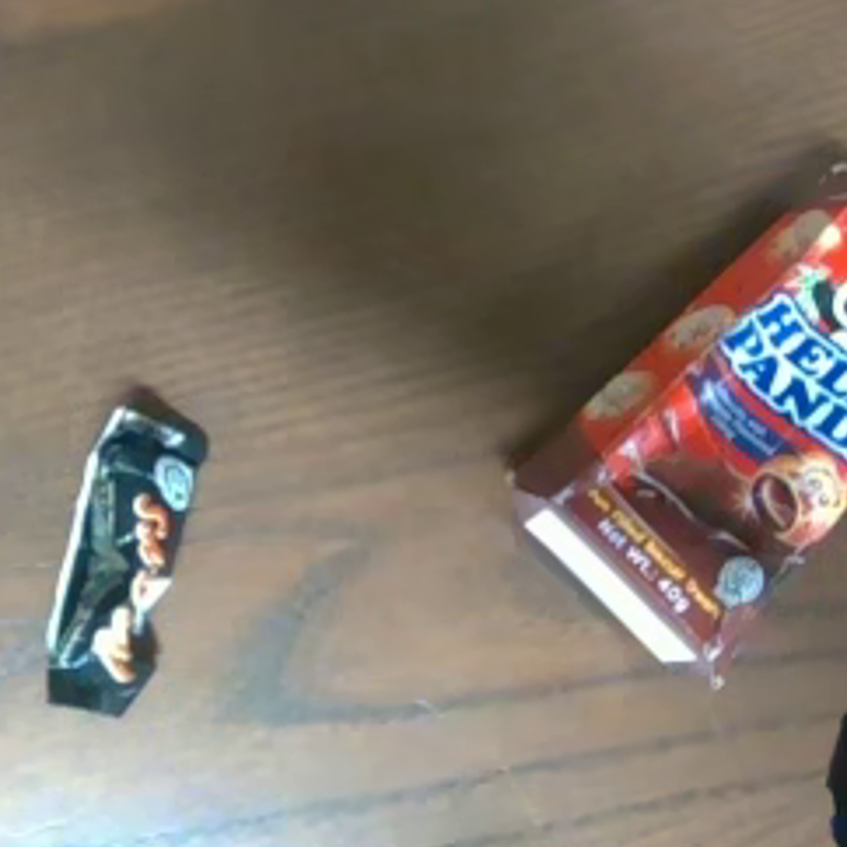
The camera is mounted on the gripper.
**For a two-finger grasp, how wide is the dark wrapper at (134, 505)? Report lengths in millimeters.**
31 millimeters

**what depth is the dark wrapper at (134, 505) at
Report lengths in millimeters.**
313 millimeters

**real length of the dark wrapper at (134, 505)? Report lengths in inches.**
3.3 inches

